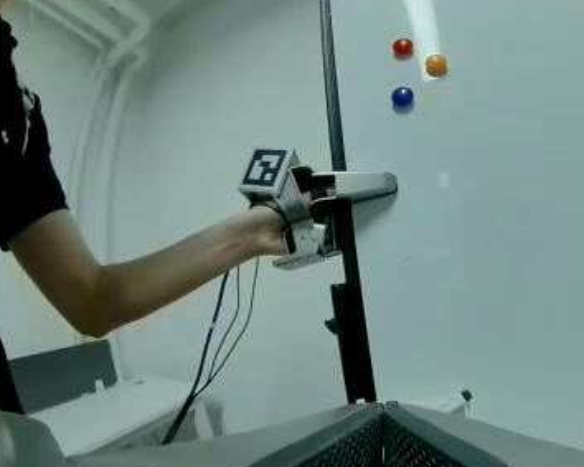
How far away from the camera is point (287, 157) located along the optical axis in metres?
0.29

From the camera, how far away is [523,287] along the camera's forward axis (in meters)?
0.18

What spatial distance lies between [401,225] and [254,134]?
97.7cm

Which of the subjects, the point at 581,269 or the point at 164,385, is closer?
the point at 581,269

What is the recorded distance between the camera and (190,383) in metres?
1.04

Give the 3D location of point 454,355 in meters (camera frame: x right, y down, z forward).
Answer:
(0.169, 0.132, 0.208)

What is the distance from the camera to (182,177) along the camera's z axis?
128.8 cm

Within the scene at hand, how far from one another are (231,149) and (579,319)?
4.100ft

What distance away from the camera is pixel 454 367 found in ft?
0.67

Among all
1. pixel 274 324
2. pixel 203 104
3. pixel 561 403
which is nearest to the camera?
pixel 561 403

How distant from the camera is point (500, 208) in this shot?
0.21 meters

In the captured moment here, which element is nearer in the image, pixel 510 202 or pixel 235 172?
pixel 510 202

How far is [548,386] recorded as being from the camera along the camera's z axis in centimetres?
14.2

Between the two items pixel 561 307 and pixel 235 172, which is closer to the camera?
pixel 561 307

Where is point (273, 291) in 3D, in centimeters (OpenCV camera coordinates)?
(-7.5, 20.9, 93.7)

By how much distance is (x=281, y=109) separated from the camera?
1.06 meters

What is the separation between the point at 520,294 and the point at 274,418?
3.319 feet

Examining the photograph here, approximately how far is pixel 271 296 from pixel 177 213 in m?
0.66

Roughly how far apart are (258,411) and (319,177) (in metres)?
1.01

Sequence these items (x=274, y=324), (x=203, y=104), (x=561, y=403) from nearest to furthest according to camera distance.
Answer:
(x=561, y=403) < (x=274, y=324) < (x=203, y=104)

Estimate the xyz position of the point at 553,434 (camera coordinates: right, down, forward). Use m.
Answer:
(0.287, 0.236, 0.122)

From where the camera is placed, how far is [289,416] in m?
0.84

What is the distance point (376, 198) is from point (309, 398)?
83.3 cm
